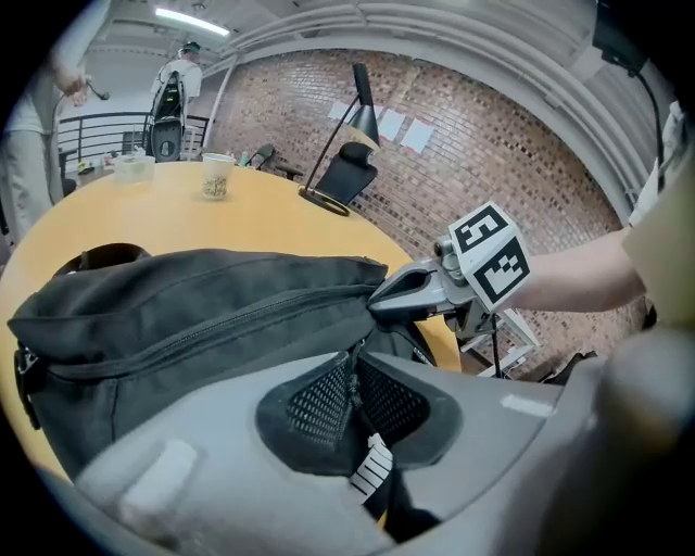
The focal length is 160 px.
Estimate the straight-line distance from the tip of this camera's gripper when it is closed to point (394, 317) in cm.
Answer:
9.7

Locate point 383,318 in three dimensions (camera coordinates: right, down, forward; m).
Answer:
(0.044, 0.055, 0.199)

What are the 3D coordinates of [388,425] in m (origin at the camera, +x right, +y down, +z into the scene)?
(0.024, 0.089, 0.076)

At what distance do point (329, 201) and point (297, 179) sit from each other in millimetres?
1595

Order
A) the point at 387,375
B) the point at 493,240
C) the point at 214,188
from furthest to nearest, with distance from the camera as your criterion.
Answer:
the point at 214,188, the point at 493,240, the point at 387,375

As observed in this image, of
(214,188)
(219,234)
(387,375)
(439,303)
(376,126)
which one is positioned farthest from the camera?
(376,126)

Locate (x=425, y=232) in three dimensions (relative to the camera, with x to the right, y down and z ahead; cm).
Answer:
(73.4, -40.4, 146.3)

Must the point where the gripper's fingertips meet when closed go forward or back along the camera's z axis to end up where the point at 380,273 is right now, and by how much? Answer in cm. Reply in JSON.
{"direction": "forward", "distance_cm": 12.5}

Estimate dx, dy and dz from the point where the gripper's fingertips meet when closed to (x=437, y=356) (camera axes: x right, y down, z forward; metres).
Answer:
(0.130, 0.074, 0.113)

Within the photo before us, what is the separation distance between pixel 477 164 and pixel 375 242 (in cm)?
144.3

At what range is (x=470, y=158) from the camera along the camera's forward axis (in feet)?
3.432

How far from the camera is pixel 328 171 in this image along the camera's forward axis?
1.260m

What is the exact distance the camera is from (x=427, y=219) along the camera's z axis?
141.1 cm

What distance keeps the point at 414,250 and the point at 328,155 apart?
54.66 inches

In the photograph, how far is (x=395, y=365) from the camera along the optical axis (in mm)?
87

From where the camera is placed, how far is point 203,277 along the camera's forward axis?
9.2 centimetres

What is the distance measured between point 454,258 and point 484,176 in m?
1.619

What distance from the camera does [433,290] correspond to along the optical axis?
0.168 m

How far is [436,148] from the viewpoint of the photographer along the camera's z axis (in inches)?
45.11

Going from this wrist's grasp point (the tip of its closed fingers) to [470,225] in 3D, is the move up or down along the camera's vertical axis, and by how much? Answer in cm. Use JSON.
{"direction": "up", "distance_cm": 10.5}

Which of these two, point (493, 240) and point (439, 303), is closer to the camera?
point (493, 240)

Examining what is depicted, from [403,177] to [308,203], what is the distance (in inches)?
49.90

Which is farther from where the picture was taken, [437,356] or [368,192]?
[368,192]

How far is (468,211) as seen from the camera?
3.999 ft

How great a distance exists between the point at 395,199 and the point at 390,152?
464mm

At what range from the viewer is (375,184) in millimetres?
1506
